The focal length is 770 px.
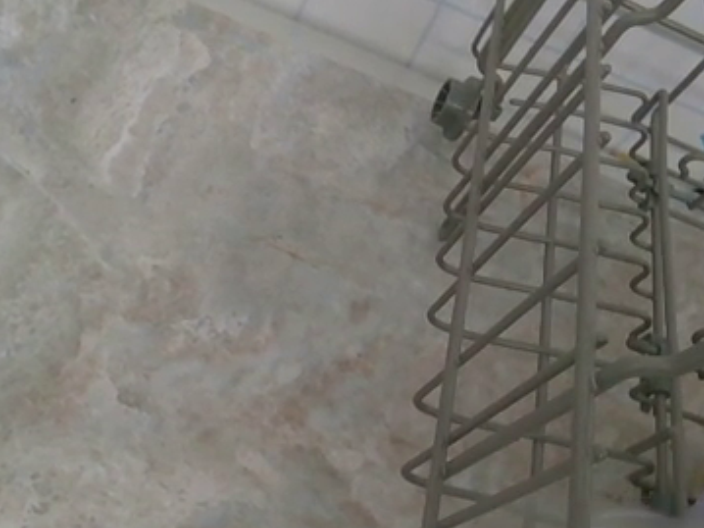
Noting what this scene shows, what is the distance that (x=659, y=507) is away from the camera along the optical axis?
1.155ft

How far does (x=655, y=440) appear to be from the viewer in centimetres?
35.0

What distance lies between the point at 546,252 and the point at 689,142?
152 mm

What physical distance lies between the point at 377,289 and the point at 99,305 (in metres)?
0.129

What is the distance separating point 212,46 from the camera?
41.3cm

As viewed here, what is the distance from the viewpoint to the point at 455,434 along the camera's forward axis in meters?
0.335

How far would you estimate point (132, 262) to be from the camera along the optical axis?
13.18 inches

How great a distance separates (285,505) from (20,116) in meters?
0.213

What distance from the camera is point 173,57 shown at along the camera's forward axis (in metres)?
0.400

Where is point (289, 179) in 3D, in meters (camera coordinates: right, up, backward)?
(-0.032, 0.042, -0.386)

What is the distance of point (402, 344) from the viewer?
36.0 cm

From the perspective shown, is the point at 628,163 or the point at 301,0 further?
the point at 301,0

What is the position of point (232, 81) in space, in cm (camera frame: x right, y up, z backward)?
(-6.4, 9.7, -40.6)

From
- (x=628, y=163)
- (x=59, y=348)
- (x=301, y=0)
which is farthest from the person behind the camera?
(x=301, y=0)

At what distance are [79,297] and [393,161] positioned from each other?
180 millimetres

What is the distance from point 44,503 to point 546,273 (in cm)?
26.4

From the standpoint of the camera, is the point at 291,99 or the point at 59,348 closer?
the point at 59,348

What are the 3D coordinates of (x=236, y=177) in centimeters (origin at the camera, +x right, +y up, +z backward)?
(-5.7, 4.2, -37.6)

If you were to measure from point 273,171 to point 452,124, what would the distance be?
0.323ft

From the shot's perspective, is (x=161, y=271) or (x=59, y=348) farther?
(x=161, y=271)

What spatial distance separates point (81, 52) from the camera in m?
0.382

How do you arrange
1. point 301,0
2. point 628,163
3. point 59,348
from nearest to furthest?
point 59,348 → point 628,163 → point 301,0

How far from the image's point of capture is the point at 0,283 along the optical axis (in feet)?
1.016
